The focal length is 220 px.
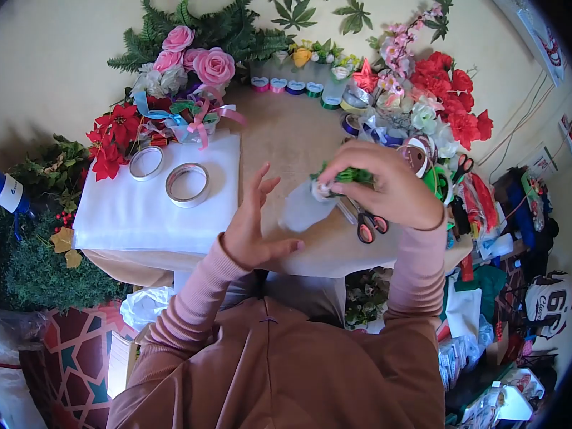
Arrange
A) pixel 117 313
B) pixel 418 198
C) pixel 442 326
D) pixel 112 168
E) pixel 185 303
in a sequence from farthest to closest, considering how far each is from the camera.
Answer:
1. pixel 442 326
2. pixel 117 313
3. pixel 112 168
4. pixel 185 303
5. pixel 418 198

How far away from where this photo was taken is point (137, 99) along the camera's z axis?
1.075 ft

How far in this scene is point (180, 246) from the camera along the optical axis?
34.4cm

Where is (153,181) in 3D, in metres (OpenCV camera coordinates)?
(-0.262, -0.066, 0.378)

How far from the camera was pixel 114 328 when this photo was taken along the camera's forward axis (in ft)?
2.190

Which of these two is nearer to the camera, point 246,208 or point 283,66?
point 246,208

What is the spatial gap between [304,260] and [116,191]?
1.337 feet

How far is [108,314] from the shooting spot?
2.227ft

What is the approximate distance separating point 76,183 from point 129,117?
1.928ft

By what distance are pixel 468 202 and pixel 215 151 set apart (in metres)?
1.007

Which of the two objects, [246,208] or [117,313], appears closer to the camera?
[246,208]

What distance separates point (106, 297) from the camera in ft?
2.101

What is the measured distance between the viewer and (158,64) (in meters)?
0.358

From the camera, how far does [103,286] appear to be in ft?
1.948

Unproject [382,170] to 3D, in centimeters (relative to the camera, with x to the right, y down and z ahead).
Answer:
(9.2, -4.2, 19.2)

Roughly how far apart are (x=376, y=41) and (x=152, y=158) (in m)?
0.639

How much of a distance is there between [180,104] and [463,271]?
1.135 metres

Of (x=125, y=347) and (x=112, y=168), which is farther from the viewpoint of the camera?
(x=125, y=347)

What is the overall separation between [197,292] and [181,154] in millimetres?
297

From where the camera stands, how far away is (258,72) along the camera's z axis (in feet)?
1.654

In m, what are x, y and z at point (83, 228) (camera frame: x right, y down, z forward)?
(-0.411, 0.030, 0.306)

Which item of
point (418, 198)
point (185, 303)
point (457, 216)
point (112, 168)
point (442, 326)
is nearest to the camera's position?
point (418, 198)

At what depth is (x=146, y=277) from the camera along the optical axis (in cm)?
57.4
